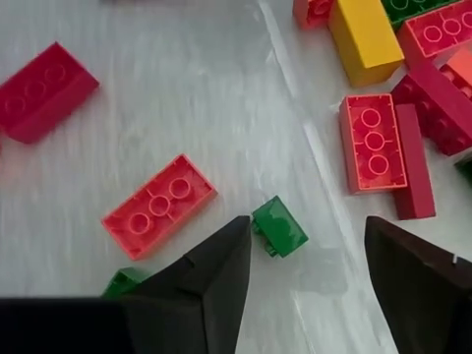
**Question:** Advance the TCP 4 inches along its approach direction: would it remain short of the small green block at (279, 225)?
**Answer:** No

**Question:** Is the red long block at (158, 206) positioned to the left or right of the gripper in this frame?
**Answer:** left

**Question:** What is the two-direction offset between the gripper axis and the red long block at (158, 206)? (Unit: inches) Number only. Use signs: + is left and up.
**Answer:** +3.3, -1.2

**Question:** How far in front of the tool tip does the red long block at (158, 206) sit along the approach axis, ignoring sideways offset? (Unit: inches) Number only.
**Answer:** 3.3

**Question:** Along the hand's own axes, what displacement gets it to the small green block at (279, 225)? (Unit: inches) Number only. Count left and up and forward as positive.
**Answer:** +0.3, -1.4, +2.6

